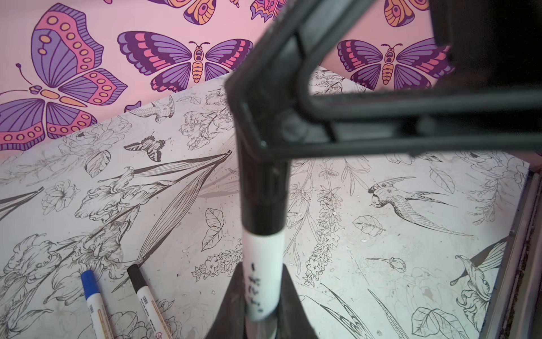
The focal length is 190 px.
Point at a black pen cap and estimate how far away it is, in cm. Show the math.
Location: (134, 273)
Edges: (130, 265), (141, 287)
Size in the image = sqrt((141 - 130)^2 + (287 - 265)^2) = 25 px
Actual size ≈ 3.1 cm
Distance = focal length * actual size / size in the image = 190 * 3.1 / 25 = 23.6 cm
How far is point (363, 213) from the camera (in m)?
0.321
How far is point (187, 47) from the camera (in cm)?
51.3
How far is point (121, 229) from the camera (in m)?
0.300
